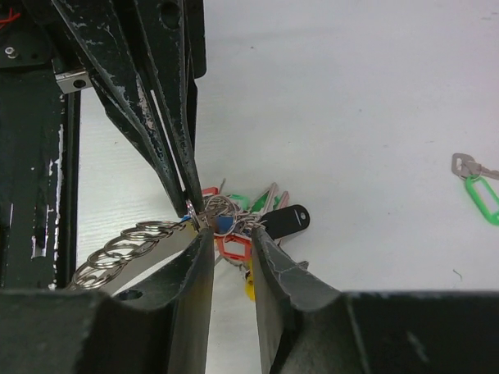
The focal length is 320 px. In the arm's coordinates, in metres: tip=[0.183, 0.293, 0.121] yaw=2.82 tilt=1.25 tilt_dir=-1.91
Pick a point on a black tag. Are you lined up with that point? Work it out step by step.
Black tag: at (288, 221)
Where the gripper would land if lowered vertically: (227, 269)
Offset right in the picture ≈ 0.049 m
Offset up in the picture ≈ 0.036 m
Picture right, in the arm's axes = (cos(yaw), sin(yaw)) = (cos(2.82), sin(2.82)) = (-0.949, 0.316)
Picture up, in the arm's axes = (-sin(yaw), cos(yaw)) = (-0.316, -0.949)
Move = offset right · picture right + offset up · picture up = 0.049 · (-0.949, 0.316) + 0.036 · (-0.316, -0.949) = (-0.058, -0.019) m
New position = tip + move = (0.183, 0.293) + (-0.058, -0.019) = (0.125, 0.274) m
Distance to move = √((-0.058)² + (-0.019)²) = 0.061 m
Lined up (within 0.02 m)? 0.061 ≥ 0.02, so no
